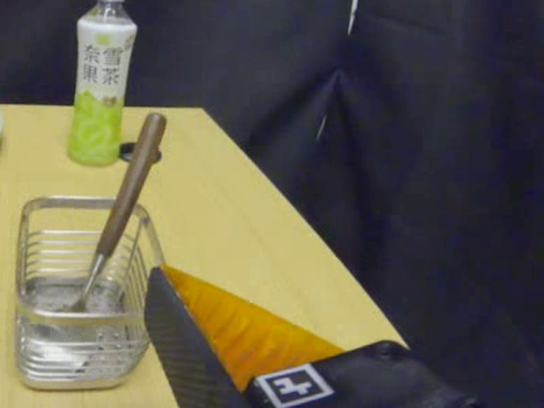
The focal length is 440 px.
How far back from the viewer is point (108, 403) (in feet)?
0.753

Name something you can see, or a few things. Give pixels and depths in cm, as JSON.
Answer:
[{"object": "spoon", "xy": [124, 204], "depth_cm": 22.1}]

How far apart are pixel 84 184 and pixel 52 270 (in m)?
0.145

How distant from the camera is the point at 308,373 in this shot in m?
0.097

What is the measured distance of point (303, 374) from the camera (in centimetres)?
9.7

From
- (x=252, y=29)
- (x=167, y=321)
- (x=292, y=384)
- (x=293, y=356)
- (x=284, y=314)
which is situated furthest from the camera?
(x=252, y=29)

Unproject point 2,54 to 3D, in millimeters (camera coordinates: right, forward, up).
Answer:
(-400, 538, 261)

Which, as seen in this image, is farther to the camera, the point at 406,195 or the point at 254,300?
the point at 406,195

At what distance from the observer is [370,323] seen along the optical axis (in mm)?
358

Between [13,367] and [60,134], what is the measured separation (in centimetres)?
36.1

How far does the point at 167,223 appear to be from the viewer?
400 millimetres

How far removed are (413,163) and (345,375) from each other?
74.5 centimetres

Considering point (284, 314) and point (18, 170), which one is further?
point (18, 170)

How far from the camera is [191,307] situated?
0.435ft

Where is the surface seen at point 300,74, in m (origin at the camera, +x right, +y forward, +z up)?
(0.070, 0.865, 0.284)

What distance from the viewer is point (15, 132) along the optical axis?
45.6 cm

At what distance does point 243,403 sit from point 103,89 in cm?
38.1

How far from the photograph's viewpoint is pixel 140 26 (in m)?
0.641
